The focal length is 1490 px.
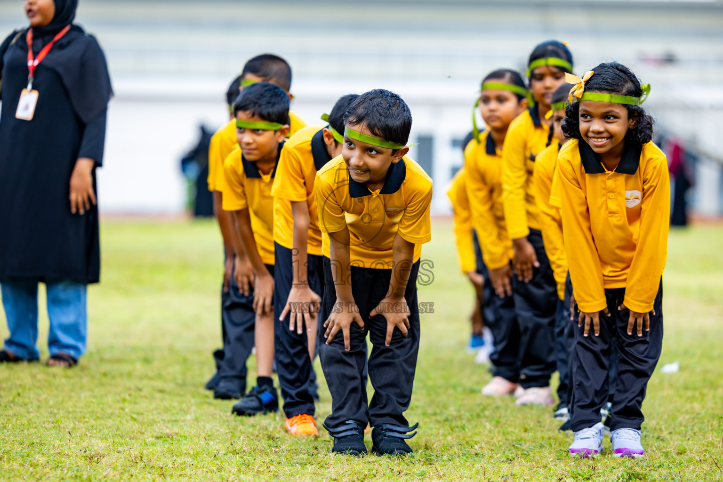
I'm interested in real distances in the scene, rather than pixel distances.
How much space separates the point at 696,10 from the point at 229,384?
40932mm

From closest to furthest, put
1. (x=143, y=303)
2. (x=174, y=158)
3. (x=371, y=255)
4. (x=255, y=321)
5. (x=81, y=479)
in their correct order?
(x=81, y=479), (x=371, y=255), (x=255, y=321), (x=143, y=303), (x=174, y=158)

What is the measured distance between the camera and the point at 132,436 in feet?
18.1

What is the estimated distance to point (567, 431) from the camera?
602cm

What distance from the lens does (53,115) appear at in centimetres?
794

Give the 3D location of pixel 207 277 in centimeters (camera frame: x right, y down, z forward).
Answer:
(-171, 40, 1659)

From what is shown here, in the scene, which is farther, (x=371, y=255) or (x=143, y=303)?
(x=143, y=303)

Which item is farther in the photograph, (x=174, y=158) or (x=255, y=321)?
(x=174, y=158)

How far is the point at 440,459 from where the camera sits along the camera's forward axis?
5.23m

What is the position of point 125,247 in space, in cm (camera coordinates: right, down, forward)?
(-334, 9, 2114)

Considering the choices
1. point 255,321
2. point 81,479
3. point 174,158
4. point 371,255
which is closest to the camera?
point 81,479

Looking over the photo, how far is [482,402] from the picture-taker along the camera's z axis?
23.7ft

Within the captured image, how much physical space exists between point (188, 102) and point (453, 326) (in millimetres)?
28941

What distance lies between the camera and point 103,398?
6.62m

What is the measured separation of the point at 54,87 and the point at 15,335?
1.33 meters

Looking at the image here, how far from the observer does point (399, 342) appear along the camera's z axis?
5539 mm

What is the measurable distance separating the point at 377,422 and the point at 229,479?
35.3 inches

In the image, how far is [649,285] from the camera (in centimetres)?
529

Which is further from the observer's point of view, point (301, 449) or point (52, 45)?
point (52, 45)

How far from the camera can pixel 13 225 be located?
7.81 m

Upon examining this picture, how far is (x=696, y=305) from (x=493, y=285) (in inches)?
218

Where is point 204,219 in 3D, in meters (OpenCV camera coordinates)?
(-3.47, -0.47, 32.94)

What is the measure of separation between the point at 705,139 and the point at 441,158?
22.2ft
